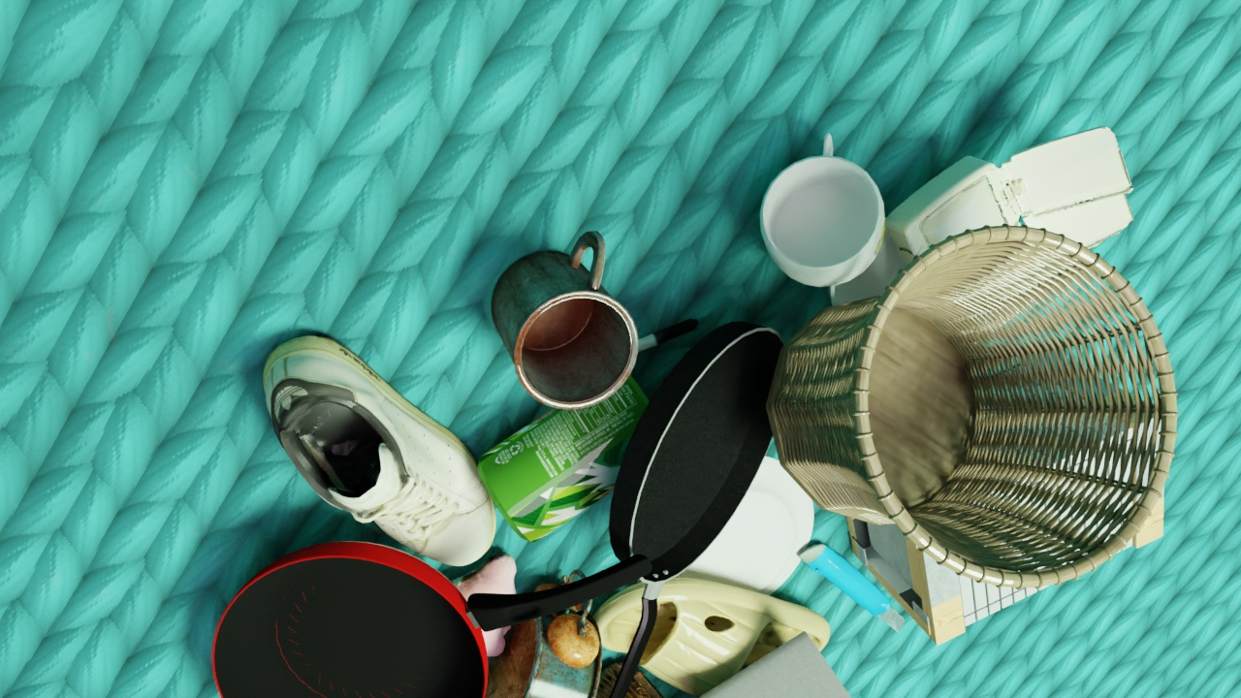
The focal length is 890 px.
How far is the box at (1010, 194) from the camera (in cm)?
73.0
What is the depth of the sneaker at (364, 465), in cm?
67.2
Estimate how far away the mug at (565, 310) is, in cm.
65.9
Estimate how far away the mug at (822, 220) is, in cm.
69.8
